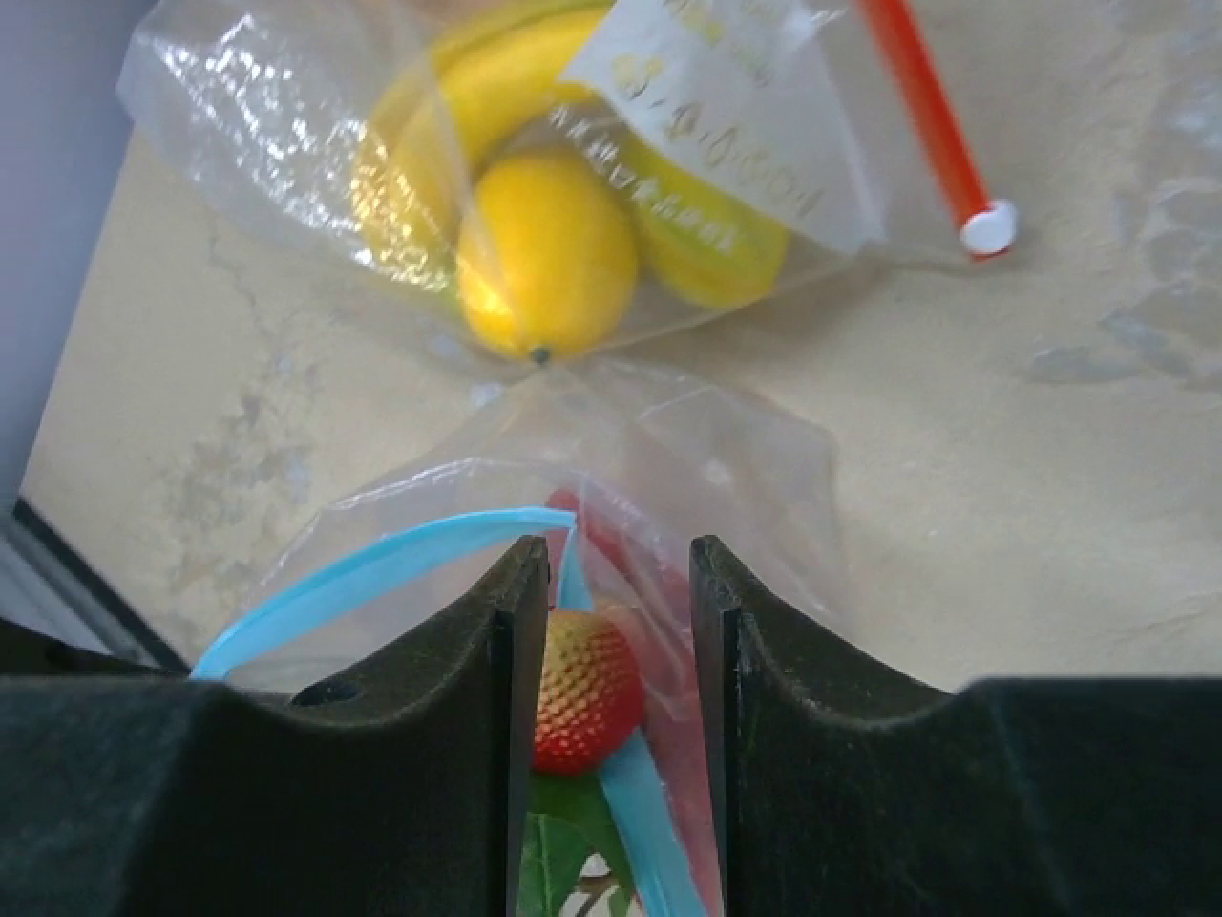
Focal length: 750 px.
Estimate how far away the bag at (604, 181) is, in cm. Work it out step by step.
Actual size ≈ 26.6 cm
Edges: (191, 181), (980, 181)
Size in the image = 980 - 191 = 789 px
Depth = focal length * actual size / size in the image = 750 * 26.6 / 789 = 25.3 cm
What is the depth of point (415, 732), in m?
0.052
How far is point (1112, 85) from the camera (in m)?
0.258
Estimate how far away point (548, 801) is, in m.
0.153
